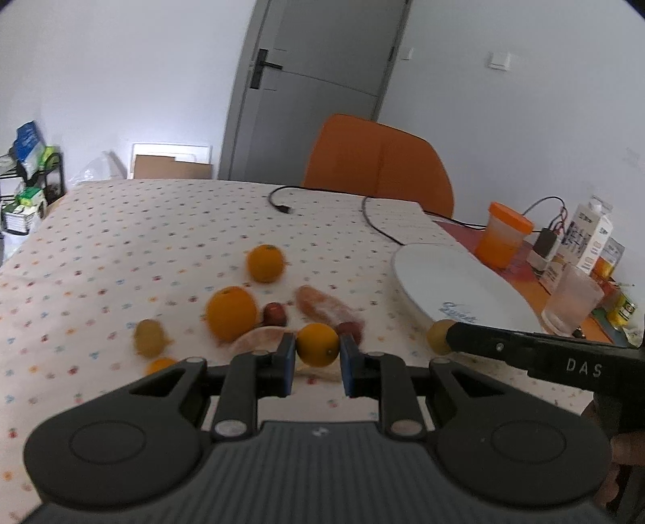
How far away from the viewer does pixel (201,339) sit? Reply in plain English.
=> Measured from the camera, pixel (201,339) is 215 mm away.
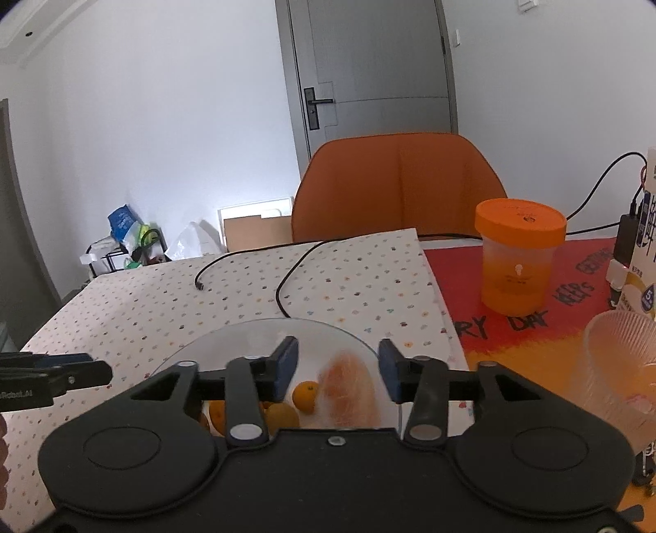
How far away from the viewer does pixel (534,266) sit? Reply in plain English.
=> Measured from the camera, pixel (534,266) is 256 mm away.
